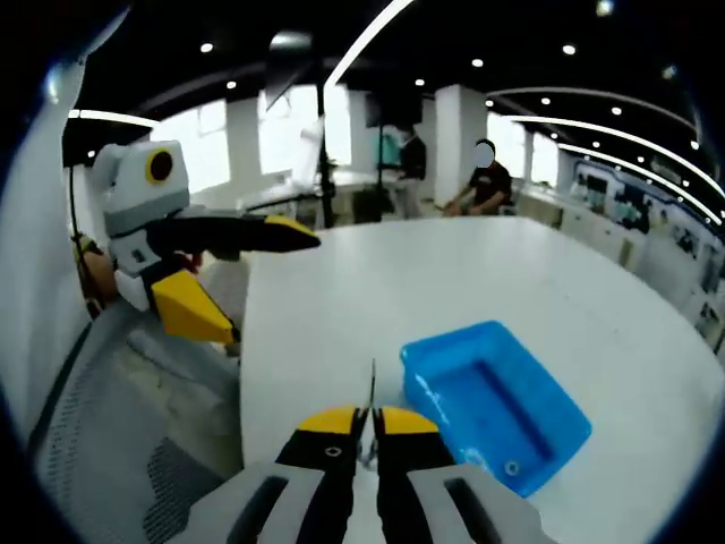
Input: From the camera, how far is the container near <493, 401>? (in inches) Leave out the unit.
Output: 8.1
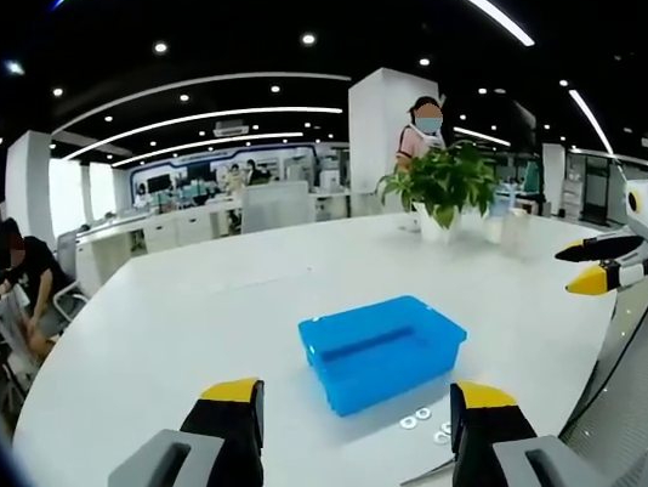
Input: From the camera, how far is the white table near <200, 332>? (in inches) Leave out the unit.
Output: 15.3
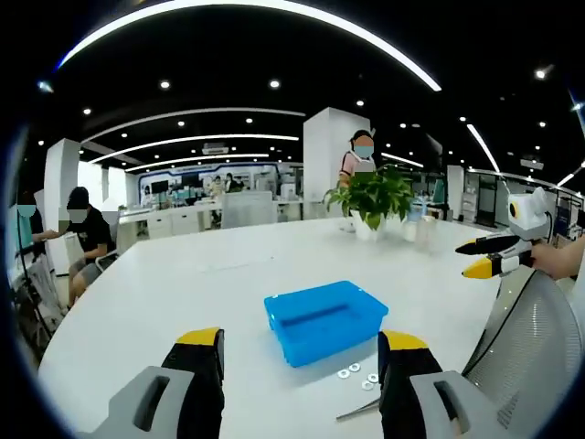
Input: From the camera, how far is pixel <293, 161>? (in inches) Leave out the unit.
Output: 199.1
